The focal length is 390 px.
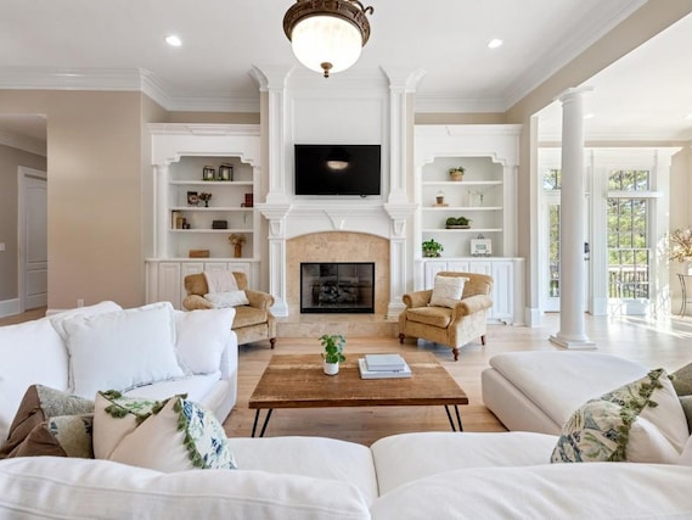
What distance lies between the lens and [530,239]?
517 cm

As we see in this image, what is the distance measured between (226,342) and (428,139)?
4176 mm

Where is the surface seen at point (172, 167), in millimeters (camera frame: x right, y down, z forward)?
(-2502, -1331, 5555)

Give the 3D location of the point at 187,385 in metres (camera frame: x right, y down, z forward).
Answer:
(-0.83, 0.66, 2.03)

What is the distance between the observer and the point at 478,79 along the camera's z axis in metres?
5.10

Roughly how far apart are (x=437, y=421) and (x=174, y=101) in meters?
5.49

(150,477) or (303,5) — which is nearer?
(150,477)

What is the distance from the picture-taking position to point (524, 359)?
232 cm

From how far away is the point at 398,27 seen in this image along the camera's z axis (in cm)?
391

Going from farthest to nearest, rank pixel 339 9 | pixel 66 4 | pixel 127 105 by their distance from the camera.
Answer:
pixel 127 105 → pixel 66 4 → pixel 339 9

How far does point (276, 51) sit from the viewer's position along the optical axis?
4445mm

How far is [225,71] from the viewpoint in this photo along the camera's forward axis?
16.0ft

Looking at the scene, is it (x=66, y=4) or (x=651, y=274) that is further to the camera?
(x=651, y=274)

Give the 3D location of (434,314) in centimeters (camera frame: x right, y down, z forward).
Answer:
(93, 57, 404)

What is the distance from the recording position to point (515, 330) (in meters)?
5.00

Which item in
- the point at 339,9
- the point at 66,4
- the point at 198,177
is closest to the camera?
the point at 339,9

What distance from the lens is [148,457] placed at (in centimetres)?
80

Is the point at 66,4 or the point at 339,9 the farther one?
the point at 66,4

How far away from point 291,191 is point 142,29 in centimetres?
228

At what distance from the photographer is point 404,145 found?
503 cm

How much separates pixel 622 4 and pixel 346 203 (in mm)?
3325

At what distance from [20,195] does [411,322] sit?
656 centimetres

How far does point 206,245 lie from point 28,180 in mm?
3470
